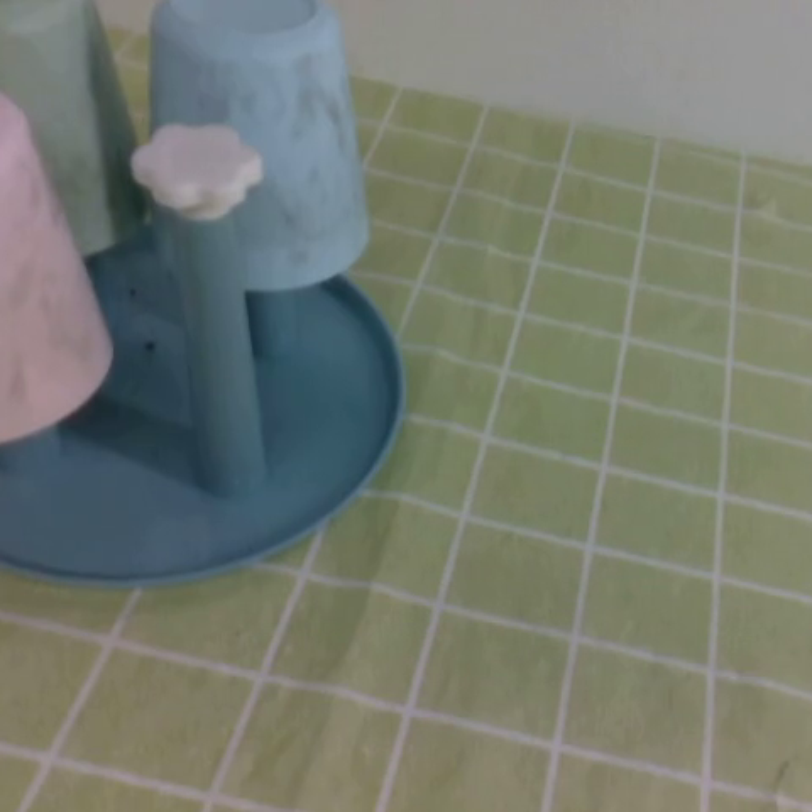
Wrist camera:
Input: For the light blue cup to end up horizontally centred in the image, which way sideways does it need to move?
Output: Right
Input: Do you think the white flower-shaped cap at 198,170 is narrow enough for the gripper fingers if they open to 2cm? Return a boolean.
Output: False
Input: Tell me the move, in the camera's own directions (left/right, up/down, forward/back), that brings the white flower-shaped cap at 198,170 to where the light blue cup at 254,66 is. Use cm.
Output: 0.4cm to the right, 4.1cm up and 4.0cm forward
